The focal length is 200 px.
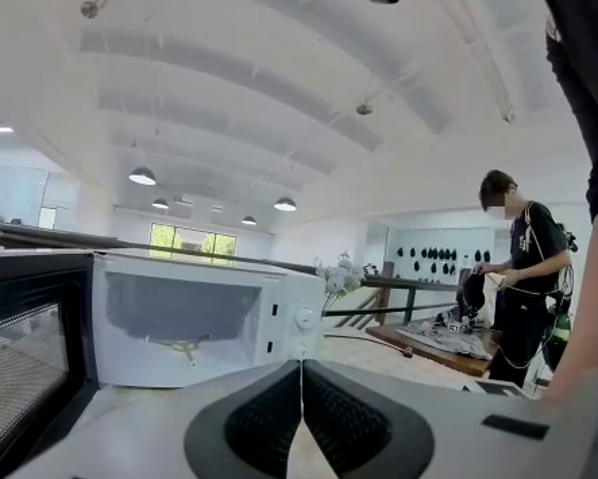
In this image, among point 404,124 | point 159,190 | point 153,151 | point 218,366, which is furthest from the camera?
point 159,190

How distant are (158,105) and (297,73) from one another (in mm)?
2484

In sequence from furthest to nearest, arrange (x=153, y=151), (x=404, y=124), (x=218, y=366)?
(x=153, y=151) > (x=404, y=124) > (x=218, y=366)

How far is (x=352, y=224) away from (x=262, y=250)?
124.66 inches

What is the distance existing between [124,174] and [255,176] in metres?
3.468

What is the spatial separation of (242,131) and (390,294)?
423.9 cm

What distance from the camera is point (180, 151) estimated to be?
4185 millimetres

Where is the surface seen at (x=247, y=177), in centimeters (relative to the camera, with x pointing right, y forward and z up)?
(-134.4, 527.6, 165.6)

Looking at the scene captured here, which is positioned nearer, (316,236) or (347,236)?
(347,236)

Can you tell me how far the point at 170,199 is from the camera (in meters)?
5.357

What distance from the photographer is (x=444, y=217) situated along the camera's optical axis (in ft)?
12.591

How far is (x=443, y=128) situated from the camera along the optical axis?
2.811 m

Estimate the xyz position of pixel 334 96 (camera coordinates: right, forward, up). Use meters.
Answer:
(0.539, 2.888, 2.250)

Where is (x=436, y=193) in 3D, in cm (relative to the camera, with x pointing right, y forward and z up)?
(220.7, 293.9, 78.6)

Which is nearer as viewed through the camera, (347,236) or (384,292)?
(384,292)

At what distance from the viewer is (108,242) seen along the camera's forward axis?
19.77 inches

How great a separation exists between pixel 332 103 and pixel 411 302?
315.5cm

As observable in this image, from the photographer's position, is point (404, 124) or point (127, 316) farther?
point (404, 124)

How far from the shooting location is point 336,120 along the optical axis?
11.056 feet

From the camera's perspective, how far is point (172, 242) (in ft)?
18.329

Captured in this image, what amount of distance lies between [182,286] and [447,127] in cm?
405.3

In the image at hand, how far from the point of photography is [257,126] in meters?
3.681

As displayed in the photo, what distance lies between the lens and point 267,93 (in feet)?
9.323
